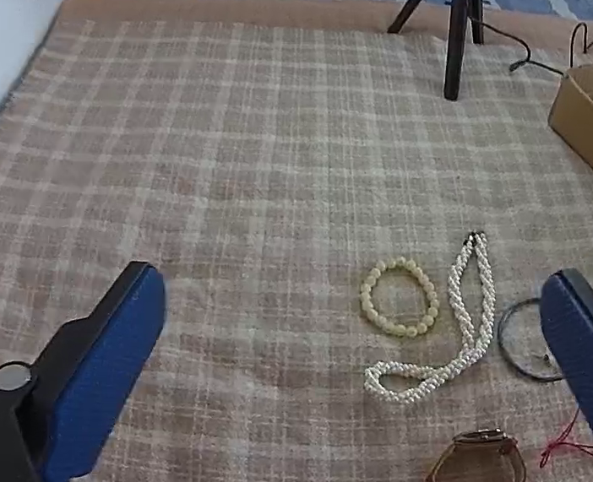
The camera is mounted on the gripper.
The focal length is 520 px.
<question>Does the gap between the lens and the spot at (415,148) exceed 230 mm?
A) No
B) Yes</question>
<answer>B</answer>
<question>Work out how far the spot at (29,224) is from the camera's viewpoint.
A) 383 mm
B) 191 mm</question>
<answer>A</answer>
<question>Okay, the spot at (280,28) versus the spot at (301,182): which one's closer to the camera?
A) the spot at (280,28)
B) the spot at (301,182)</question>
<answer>B</answer>
